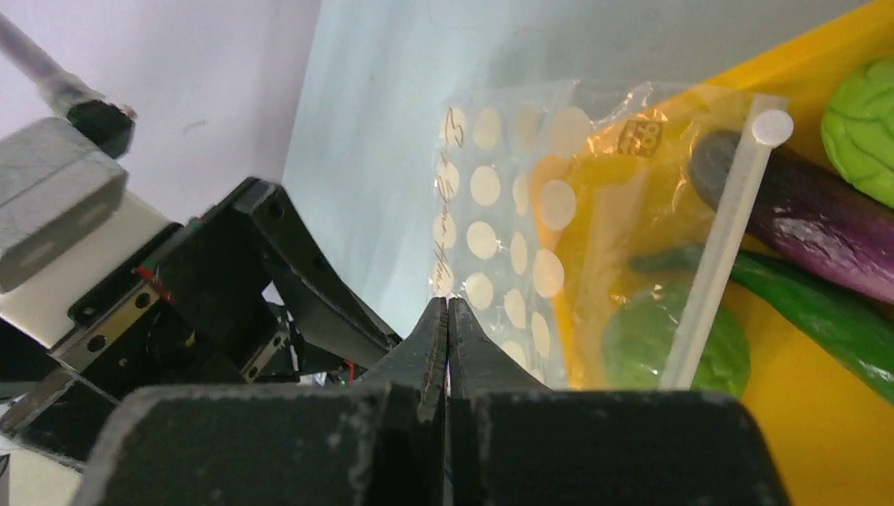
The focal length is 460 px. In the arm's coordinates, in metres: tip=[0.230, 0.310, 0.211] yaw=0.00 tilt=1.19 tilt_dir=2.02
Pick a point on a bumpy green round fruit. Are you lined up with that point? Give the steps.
Bumpy green round fruit: pixel (858, 118)
Going straight down, the gripper lands at: (634, 304)
Gap right in the picture: about 0.094 m
Gap up in the picture: about 0.073 m
Picture right, in the arm's axes = (cos(yaw), sin(yaw)) = (cos(0.00), sin(0.00)) = (1.000, 0.000)
Picture up, in the arm's axes = (-sin(yaw), cos(yaw)) = (0.000, 1.000)
Move = gap right * picture right + gap up * picture up = 0.094 * (1.000, 0.000) + 0.073 * (0.000, 1.000) = (0.094, 0.073) m
Target = tip + move = (0.230, 0.310) + (0.094, 0.073) = (0.324, 0.383) m
Length of the move = sqrt(0.094^2 + 0.073^2) = 0.119 m
Lined up (within 0.02 m)? 0.119 >= 0.02, so no
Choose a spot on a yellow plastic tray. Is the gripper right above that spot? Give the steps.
Yellow plastic tray: pixel (823, 416)
Going straight down, the gripper lands at: (634, 304)
Gap right in the picture: about 0.066 m
Gap up in the picture: about -0.056 m
Picture right, in the arm's axes = (cos(yaw), sin(yaw)) = (cos(0.00), sin(0.00)) = (1.000, 0.000)
Picture up, in the arm's axes = (-sin(yaw), cos(yaw)) = (0.000, 1.000)
Move = gap right * picture right + gap up * picture up = 0.066 * (1.000, 0.000) + (-0.056) * (0.000, 1.000) = (0.066, -0.056) m
Target = tip + move = (0.230, 0.310) + (0.066, -0.056) = (0.296, 0.254) m
Length of the move = sqrt(0.066^2 + (-0.056)^2) = 0.087 m
Lined up (within 0.02 m)? 0.087 >= 0.02, so no
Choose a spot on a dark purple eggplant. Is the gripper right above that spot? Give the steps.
Dark purple eggplant: pixel (823, 226)
Going straight down, the gripper lands at: (634, 304)
Gap right in the picture: about 0.078 m
Gap up in the picture: about 0.035 m
Picture right, in the arm's axes = (cos(yaw), sin(yaw)) = (cos(0.00), sin(0.00)) = (1.000, 0.000)
Picture up, in the arm's axes = (-sin(yaw), cos(yaw)) = (0.000, 1.000)
Move = gap right * picture right + gap up * picture up = 0.078 * (1.000, 0.000) + 0.035 * (0.000, 1.000) = (0.078, 0.035) m
Target = tip + move = (0.230, 0.310) + (0.078, 0.035) = (0.308, 0.345) m
Length of the move = sqrt(0.078^2 + 0.035^2) = 0.085 m
Lined up (within 0.02 m)? 0.085 >= 0.02, so no
